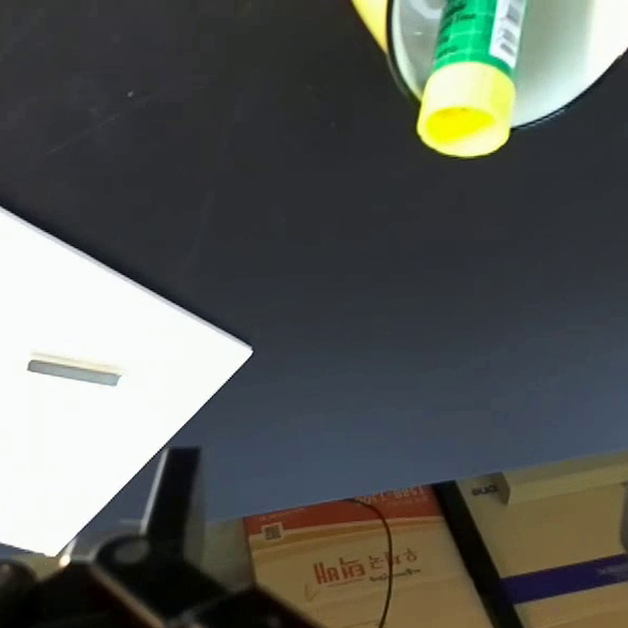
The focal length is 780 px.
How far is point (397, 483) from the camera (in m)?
0.556
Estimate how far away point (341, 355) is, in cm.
46.4
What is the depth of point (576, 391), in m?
0.525
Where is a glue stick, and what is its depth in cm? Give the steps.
Position in the image: (470, 87)
Opposite edges: (433, 69), (512, 81)
Size in the image = √((512 − 433)² + (81 − 69)²) = 80 px
Physical size ≈ 2.6 cm
Depth = focal length × physical size ÷ size in the image = 780 × 2.6 ÷ 80 = 25.4 cm
